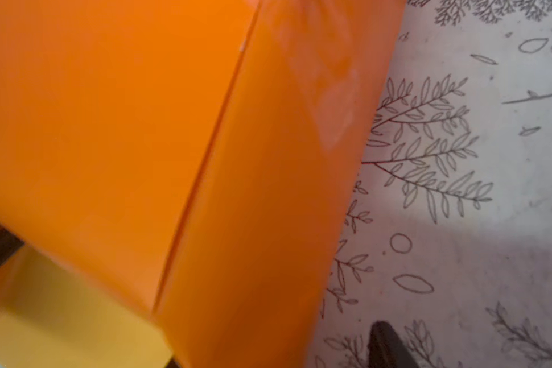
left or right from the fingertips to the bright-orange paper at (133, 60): Left.
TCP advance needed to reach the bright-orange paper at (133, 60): 0.019 metres.
